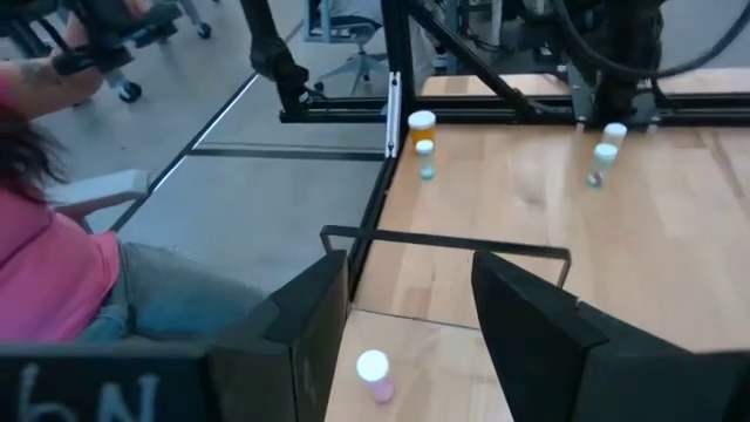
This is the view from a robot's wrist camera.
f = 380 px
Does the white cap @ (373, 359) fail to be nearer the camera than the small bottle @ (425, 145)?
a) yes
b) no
b

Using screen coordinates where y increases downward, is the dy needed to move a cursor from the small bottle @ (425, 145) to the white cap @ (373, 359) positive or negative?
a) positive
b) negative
a

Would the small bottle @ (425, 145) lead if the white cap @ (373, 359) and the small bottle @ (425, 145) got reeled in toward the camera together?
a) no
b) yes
a

